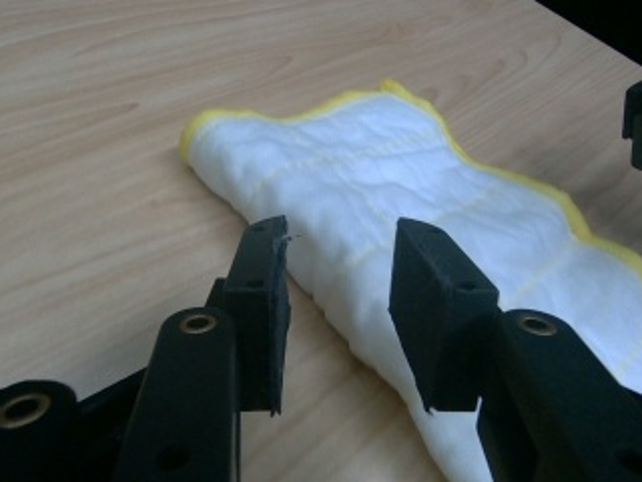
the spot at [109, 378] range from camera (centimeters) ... 13
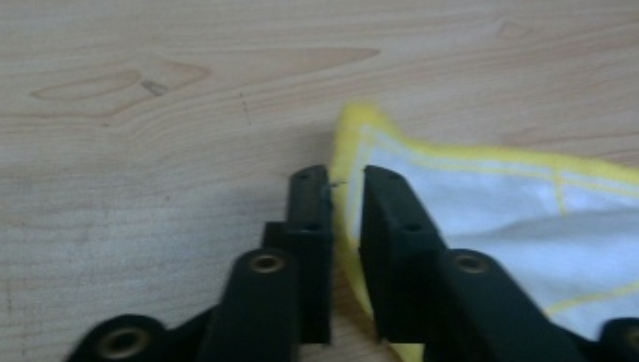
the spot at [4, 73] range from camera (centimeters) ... 14
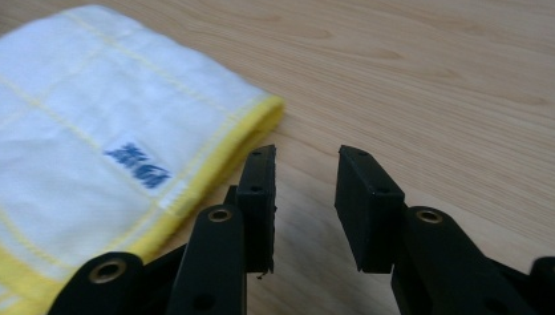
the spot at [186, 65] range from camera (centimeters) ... 14
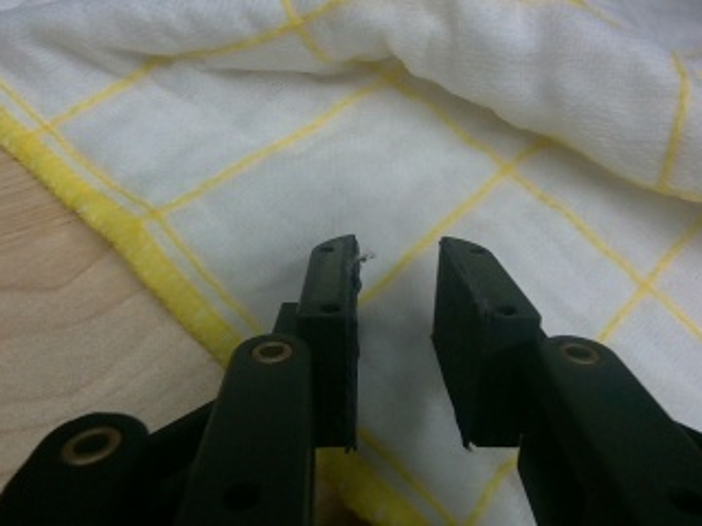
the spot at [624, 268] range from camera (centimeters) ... 13
